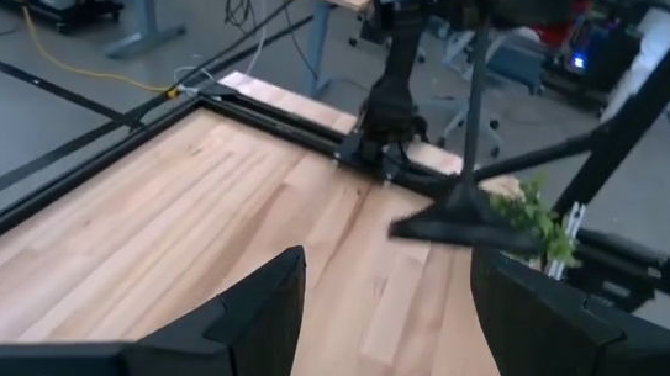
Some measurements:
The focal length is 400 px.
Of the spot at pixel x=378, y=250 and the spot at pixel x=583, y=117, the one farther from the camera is the spot at pixel x=583, y=117.
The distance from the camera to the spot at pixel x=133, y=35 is 2916 millimetres.
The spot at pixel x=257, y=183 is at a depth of 703 millimetres.
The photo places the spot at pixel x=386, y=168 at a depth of 761 millimetres.
